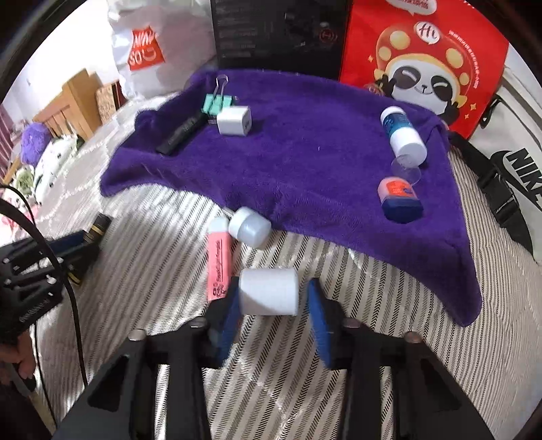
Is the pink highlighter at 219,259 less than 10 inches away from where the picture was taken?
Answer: yes
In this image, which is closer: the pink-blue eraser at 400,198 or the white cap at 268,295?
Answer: the white cap
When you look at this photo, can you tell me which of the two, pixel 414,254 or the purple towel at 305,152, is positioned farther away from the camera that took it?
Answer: the purple towel at 305,152
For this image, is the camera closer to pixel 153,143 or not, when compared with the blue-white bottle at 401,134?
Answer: no
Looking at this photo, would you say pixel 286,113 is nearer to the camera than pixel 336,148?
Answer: no
